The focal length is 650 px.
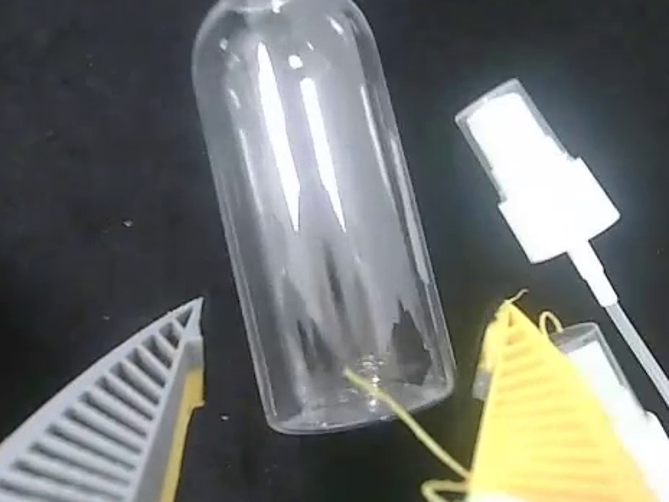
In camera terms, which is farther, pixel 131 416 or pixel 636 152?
pixel 636 152

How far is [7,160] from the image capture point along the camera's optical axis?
0.555 ft

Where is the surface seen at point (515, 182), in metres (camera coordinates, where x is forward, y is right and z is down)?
(0.173, 0.046, -0.018)

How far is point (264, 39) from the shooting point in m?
0.152

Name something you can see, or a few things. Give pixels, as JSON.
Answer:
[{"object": "clear uncapped bottle", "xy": [307, 165]}]

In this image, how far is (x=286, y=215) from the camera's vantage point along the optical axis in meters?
0.147

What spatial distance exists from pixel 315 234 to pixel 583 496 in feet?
0.251

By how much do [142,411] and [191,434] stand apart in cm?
7.1

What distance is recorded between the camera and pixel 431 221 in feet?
0.588

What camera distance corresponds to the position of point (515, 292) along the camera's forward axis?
0.179m

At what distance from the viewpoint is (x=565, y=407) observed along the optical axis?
104mm

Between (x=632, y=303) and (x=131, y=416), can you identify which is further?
(x=632, y=303)

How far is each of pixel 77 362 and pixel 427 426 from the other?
0.301ft

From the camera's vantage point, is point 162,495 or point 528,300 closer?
point 162,495

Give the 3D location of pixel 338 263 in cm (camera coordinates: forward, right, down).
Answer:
(14.4, 0.1, 0.3)

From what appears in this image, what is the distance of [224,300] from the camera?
0.563 ft

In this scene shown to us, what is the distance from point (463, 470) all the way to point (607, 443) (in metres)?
0.083

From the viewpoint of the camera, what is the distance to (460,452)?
0.174 meters
